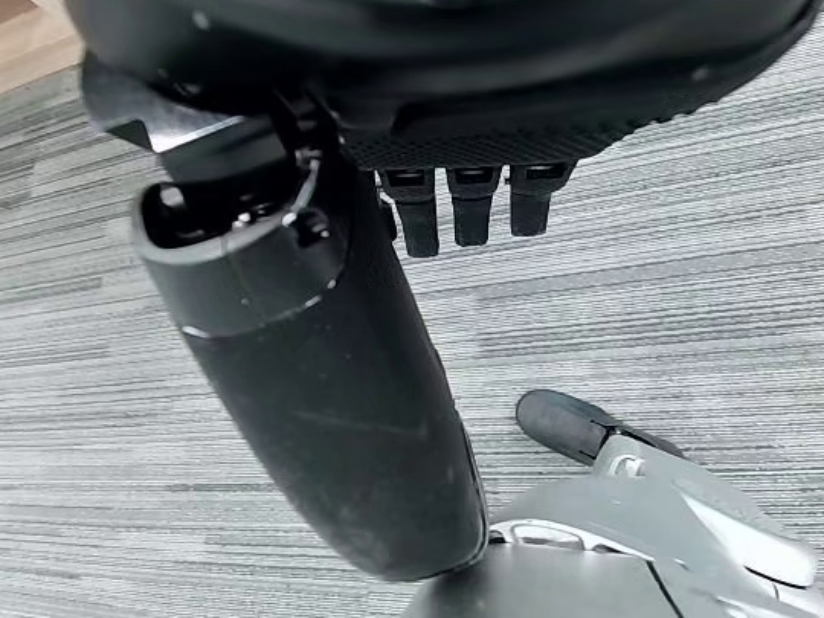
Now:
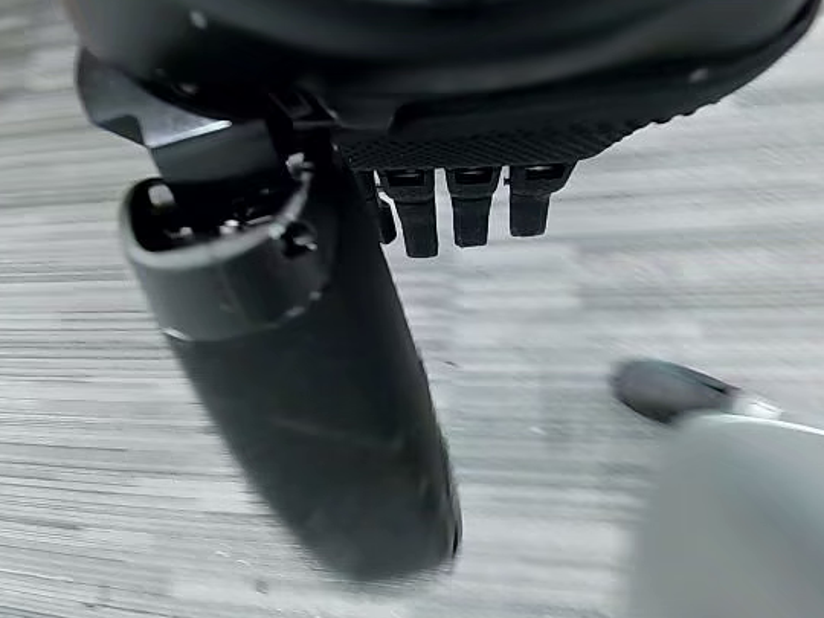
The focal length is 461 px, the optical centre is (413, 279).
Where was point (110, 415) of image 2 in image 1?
[97, 477]
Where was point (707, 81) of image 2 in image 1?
on the gripper
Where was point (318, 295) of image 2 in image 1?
on the gripper
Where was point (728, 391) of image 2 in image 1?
[616, 429]
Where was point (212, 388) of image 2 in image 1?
on the gripper
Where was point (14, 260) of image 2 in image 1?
[22, 343]
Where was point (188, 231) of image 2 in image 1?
on the gripper
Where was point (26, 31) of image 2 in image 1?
[26, 143]
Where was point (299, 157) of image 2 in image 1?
on the gripper
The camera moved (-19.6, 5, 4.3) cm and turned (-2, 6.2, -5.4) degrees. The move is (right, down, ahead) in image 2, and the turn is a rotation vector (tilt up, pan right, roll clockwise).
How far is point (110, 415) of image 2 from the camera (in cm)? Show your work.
Same point in image 1: (97, 477)
Lens distortion: small
With the camera's turn undone = (97, 477) rotated by (2, -6.2, 5.4) degrees = (4, 440)
Shift in x = 4 - 110 = -106 px
Pixels from centre = 4 - 413 = -409 px
Depth = (focal length * move right - pixels from centre * move ahead) / shift = (461 * (-19.6) - (-409) * 4.3) / (-106) = (-9035.6 - (-1758.7)) / (-106) = -7276.9 / (-106) = 68.6 cm
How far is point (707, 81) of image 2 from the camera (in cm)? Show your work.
Same point in image 1: it moves with the camera, so can't triangulate
Depth by eye ≈ 5.8 cm
